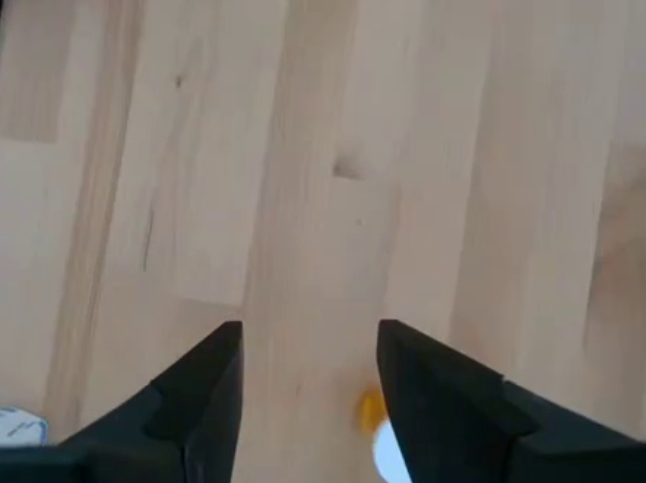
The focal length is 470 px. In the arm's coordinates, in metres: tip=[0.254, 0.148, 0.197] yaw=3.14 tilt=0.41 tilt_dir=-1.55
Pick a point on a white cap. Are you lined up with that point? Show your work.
White cap: at (388, 457)
Spot straight below the gripper: (297, 303)
Gap right in the picture: about 0.045 m
Gap up in the picture: about -0.078 m
Picture right, in the arm's axes = (cos(yaw), sin(yaw)) = (cos(3.14), sin(3.14)) = (-1.000, 0.002)
Picture up, in the arm's axes = (-sin(yaw), cos(yaw)) = (-0.002, -1.000)
Move = gap right * picture right + gap up * picture up = 0.045 * (-1.000, 0.002) + (-0.078) * (-0.002, -1.000) = (-0.045, 0.078) m
Goal = tip + move = (0.254, 0.148) + (-0.045, 0.078) = (0.209, 0.226) m
Length of the move = sqrt((-0.045)^2 + 0.078^2) = 0.090 m
Lined up (within 0.02 m)? 0.090 >= 0.02, so no
